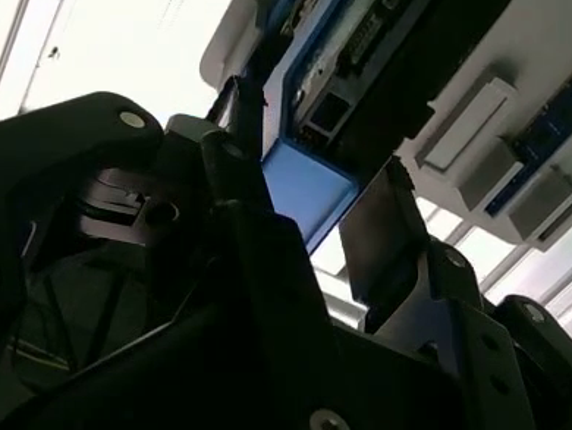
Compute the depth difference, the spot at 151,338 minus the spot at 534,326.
Approximately -3.5 centimeters
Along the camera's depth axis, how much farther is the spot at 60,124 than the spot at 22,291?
Approximately 2.8 centimeters
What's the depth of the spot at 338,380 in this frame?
Approximately 7.1 centimeters
